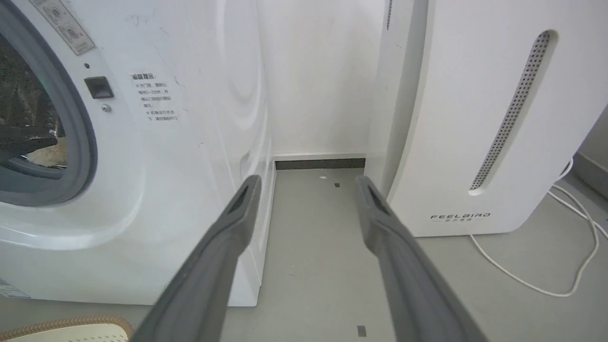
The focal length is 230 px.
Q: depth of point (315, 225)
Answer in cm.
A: 70.0 centimeters
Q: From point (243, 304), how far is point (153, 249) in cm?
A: 23.1 centimeters
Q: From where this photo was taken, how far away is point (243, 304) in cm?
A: 49.0 centimeters
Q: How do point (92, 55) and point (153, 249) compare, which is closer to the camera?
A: point (92, 55)
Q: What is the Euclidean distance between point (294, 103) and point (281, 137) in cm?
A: 13.9 centimeters
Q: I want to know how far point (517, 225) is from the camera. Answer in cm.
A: 60.2 centimeters
